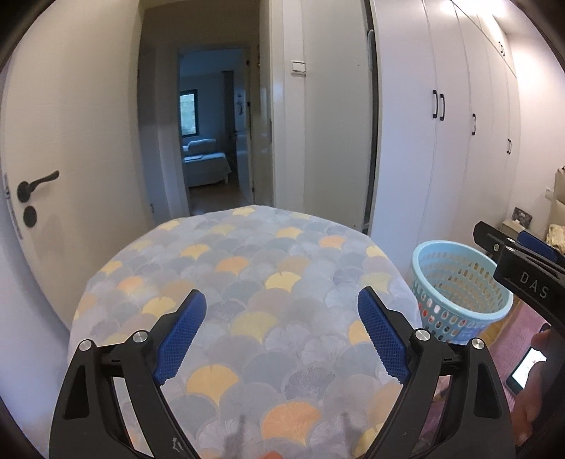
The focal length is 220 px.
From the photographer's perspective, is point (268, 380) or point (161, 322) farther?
point (268, 380)

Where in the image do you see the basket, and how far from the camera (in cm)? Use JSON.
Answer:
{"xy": [459, 290], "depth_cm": 42.7}

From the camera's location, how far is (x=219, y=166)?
3655 mm

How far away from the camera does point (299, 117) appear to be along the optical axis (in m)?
1.062

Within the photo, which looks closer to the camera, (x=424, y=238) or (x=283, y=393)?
(x=283, y=393)

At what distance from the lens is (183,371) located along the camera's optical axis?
7.46 inches

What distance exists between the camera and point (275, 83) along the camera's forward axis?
939 mm

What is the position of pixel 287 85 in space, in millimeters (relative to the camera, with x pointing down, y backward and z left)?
(-789, -959, -28)

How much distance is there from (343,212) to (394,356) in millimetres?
870

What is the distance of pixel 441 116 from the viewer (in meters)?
0.632

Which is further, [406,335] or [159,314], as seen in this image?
[159,314]

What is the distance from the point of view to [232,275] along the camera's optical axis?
34.4 cm

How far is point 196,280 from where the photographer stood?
330 mm

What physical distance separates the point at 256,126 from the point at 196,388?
7.631 feet

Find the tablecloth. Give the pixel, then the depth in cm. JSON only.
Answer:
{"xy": [254, 282], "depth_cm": 32.8}

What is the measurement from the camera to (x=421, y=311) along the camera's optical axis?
33.8 centimetres

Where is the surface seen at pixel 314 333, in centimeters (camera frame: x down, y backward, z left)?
(12.2, -24.4, -3.8)

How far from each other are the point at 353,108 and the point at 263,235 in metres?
0.586
